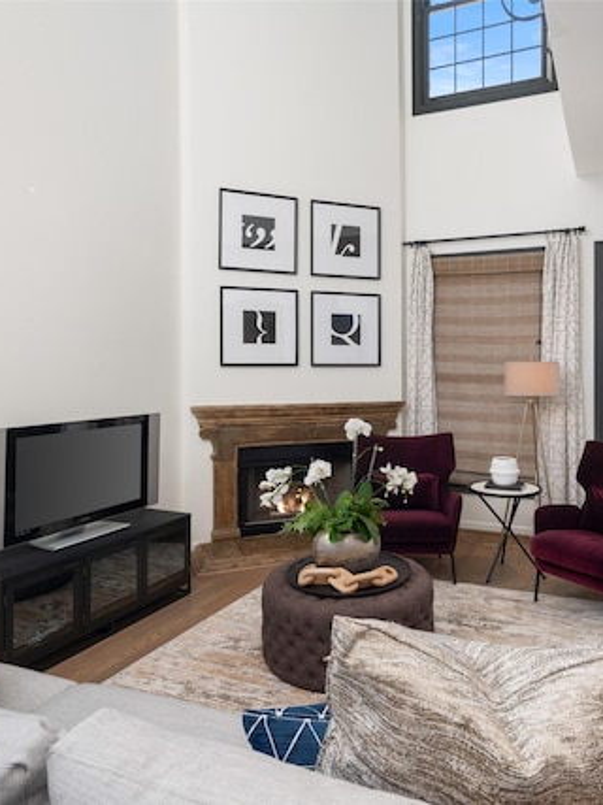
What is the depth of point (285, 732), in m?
1.125
